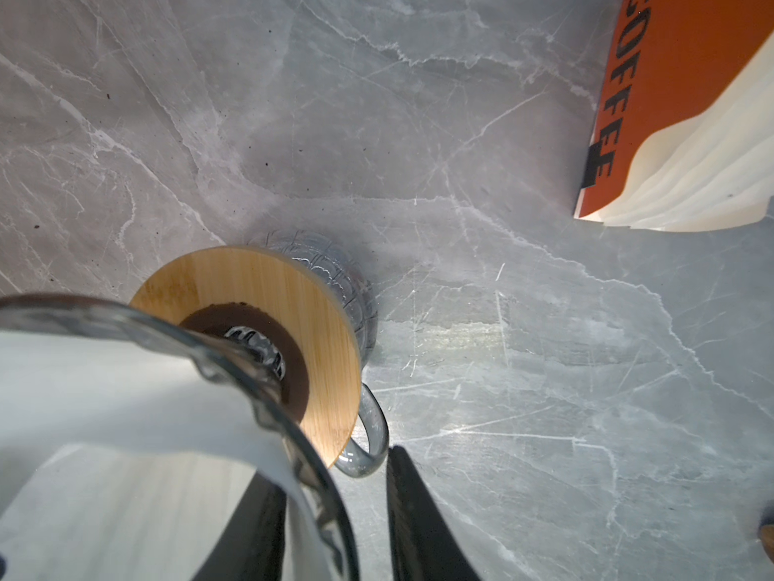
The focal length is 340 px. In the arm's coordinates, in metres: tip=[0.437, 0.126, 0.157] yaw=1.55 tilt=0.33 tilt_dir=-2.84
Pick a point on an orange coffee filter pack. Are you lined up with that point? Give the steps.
Orange coffee filter pack: at (683, 76)
Going straight down, the gripper lands at: (338, 464)
Error right in the picture ≈ 0.135 m
Error up in the picture ≈ 0.118 m
Picture right, in the arm's axes = (cos(yaw), sin(yaw)) = (cos(1.55), sin(1.55)) = (0.021, 1.000)
Picture up, in the arm's axes = (-sin(yaw), cos(yaw)) = (-1.000, 0.021)
Move = error right · picture right + error up · picture up = 0.135 · (0.021, 1.000) + 0.118 · (-1.000, 0.021) = (-0.115, 0.137) m
New position = tip + move = (0.437, 0.126) + (-0.115, 0.137) = (0.322, 0.263) m
Length of the move = √((-0.115)² + 0.137²) = 0.179 m
Lined up (within 0.02 m)? 0.179 ≥ 0.02, so no
